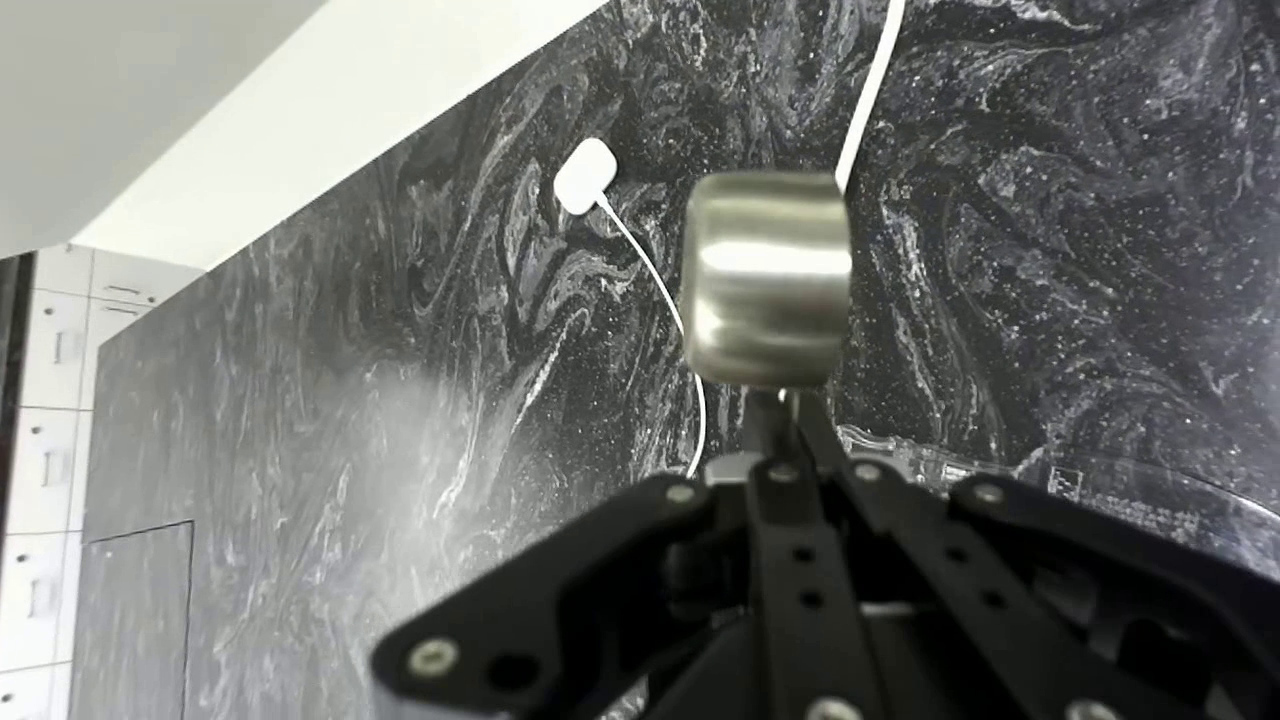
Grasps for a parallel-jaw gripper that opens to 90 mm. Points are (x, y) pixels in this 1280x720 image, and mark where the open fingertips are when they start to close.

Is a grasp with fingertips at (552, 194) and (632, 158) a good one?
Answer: Yes

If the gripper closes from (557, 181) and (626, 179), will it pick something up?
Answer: Yes

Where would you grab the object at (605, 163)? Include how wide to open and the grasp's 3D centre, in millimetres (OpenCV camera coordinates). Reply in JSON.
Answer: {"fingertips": [[573, 225], [612, 134]], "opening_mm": 81, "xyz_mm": [-44, -151, 609]}

